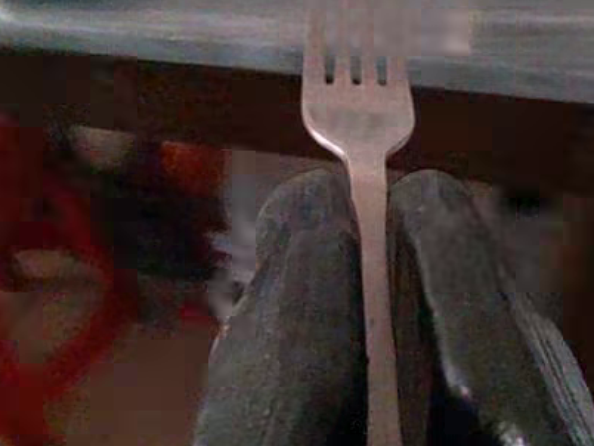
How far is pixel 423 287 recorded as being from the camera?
68mm

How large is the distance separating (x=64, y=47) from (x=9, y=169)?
22.35 inches

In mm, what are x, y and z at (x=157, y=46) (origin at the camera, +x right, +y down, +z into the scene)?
(-77, -98, 325)

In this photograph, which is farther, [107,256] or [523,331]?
[107,256]

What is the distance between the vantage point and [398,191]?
91mm

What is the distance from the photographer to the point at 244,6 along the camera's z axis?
35.2 cm

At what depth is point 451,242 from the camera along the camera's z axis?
71 millimetres

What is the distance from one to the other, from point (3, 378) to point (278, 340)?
91.0 cm

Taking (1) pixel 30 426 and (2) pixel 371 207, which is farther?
(1) pixel 30 426

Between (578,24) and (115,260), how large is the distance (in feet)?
2.843

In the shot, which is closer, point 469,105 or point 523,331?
point 523,331

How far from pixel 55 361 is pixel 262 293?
100.9cm

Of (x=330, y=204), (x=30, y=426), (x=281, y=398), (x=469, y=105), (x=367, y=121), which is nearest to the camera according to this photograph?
(x=281, y=398)

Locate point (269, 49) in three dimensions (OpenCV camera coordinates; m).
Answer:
(-0.014, -0.090, 0.301)

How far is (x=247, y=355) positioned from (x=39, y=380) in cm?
94.6

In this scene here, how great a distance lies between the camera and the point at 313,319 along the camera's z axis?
0.063 m

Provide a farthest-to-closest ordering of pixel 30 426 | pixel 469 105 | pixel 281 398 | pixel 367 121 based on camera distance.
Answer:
pixel 30 426 > pixel 469 105 > pixel 367 121 > pixel 281 398

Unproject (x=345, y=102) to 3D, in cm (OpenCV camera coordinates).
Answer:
(1.0, -2.4, 11.7)

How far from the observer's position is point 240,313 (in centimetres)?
6.9

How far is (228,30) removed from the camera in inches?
12.68

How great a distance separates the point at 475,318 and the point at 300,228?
25mm

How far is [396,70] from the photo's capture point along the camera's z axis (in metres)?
0.122

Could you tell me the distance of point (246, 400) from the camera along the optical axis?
0.058 meters
